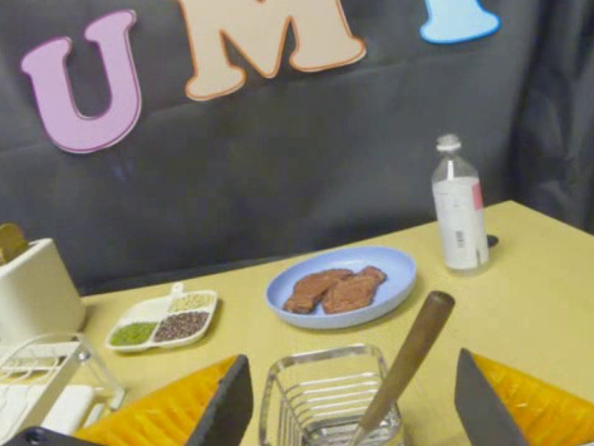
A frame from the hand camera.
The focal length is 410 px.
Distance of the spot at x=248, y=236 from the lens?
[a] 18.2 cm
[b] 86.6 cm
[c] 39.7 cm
[b]

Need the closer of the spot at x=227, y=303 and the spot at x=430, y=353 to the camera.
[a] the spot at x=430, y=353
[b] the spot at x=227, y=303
[a]

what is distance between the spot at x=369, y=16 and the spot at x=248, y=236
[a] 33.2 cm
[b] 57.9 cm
[b]

